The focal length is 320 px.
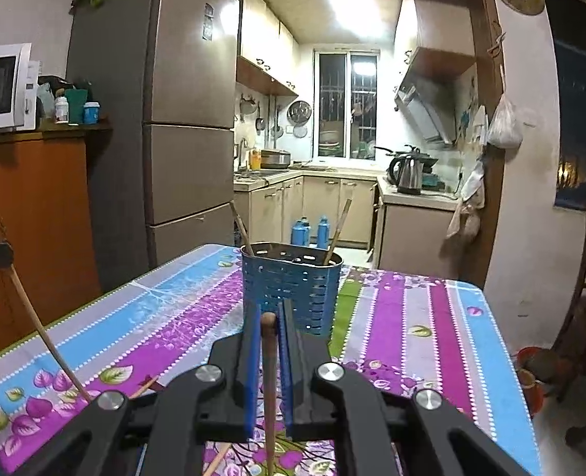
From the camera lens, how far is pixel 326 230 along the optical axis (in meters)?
3.290

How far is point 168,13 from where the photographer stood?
32.85 inches

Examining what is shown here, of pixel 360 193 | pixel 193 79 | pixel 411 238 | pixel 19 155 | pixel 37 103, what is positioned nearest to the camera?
pixel 19 155

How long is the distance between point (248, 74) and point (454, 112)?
1702 mm

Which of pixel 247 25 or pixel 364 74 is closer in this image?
pixel 247 25

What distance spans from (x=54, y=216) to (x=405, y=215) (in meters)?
1.679

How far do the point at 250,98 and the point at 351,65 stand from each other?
4.458 ft

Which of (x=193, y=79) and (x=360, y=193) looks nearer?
(x=193, y=79)

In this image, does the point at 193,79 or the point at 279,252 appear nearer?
the point at 279,252

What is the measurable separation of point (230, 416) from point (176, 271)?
71.2 cm

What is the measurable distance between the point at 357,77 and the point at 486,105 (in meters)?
2.411

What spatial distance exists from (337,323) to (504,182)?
125.9 cm

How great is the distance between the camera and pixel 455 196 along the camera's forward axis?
72.05 inches

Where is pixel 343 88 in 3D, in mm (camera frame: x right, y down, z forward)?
(634, -1786, 3457)

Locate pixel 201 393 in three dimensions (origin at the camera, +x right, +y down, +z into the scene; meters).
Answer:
(-0.021, 0.037, 0.066)

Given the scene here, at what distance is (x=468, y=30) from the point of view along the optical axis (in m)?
1.323

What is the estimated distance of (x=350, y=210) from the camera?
3248mm

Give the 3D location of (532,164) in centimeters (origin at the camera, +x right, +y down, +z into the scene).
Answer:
(120.3, -36.0, 120.1)

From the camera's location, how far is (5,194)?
2.044 feet

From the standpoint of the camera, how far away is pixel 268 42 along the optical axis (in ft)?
7.639

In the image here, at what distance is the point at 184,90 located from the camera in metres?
1.029

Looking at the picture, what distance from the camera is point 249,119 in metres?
3.067

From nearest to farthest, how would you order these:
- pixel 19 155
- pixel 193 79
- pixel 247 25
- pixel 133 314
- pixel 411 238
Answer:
1. pixel 133 314
2. pixel 19 155
3. pixel 193 79
4. pixel 411 238
5. pixel 247 25
